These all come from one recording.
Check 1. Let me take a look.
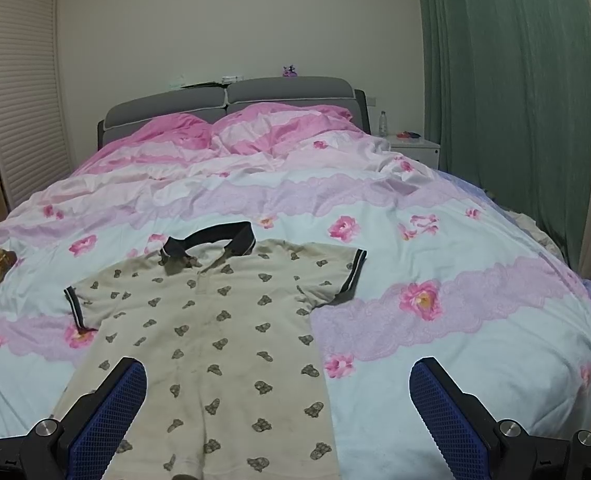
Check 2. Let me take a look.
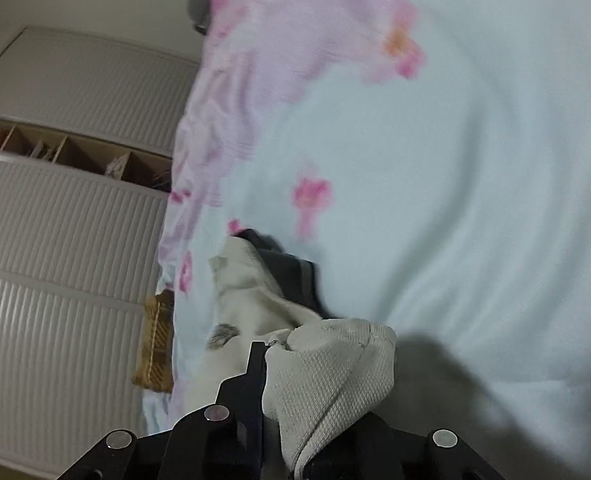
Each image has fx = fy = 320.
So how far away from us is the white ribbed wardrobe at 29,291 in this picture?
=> 1.1 metres
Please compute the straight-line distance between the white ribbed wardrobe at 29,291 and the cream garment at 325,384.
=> 1.7 metres
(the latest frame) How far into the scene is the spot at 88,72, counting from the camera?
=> 1.6 metres
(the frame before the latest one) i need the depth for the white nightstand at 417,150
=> 2.3 metres
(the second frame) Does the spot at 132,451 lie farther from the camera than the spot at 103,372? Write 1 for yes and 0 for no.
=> 0
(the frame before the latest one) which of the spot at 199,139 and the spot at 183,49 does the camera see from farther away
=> the spot at 183,49
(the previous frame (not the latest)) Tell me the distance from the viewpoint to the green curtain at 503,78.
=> 1.4 metres
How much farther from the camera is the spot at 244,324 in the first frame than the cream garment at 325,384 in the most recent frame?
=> 0.4 metres
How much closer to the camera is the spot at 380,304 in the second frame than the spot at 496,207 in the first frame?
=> 0.7 metres
